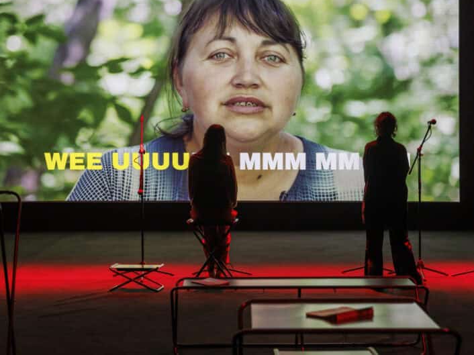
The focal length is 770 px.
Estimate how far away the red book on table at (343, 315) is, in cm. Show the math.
Edge pixels: (305, 316), (374, 311)
Real size ≈ 29.0 cm
Size in pixels = √((374 − 305)² + (316 − 311)²) = 69 px
Distance = focal length × real size ÷ size in pixels = 770 × 29.0 ÷ 69 = 323.6 cm
